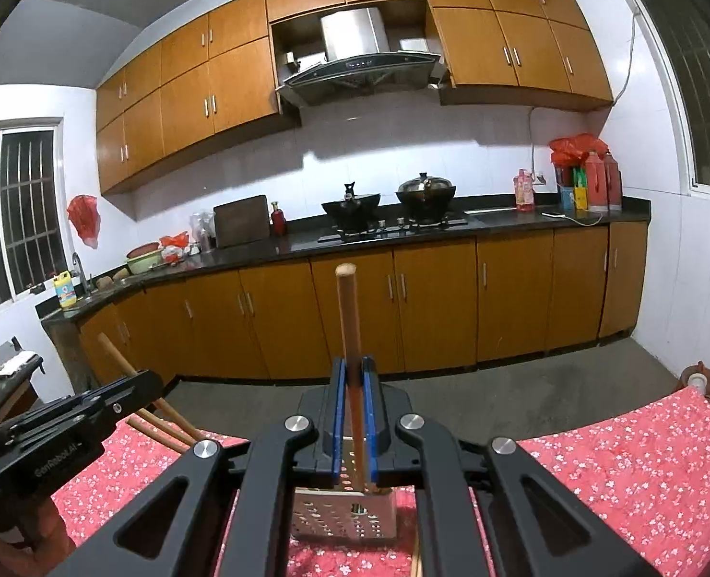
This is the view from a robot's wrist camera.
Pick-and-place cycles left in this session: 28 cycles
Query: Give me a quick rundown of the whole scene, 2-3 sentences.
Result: It's a kitchen with orange-brown wooden cabinets, a dark countertop, a range hood and two dark pans on the stove. In the foreground, a black gripper holds a wooden stick upright over a perforated holder on a red floral cloth. Another gripper is partly visible at the left near more wooden sticks.
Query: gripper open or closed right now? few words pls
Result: Closed on a wooden stick
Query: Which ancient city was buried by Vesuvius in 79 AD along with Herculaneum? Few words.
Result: Pompeii
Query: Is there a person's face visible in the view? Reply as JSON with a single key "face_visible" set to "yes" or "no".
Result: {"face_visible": "no"}
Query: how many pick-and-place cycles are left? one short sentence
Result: There are 28 cycles left.
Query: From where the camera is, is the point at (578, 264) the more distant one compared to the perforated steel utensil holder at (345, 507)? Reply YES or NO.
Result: YES
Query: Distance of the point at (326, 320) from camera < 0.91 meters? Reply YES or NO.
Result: NO
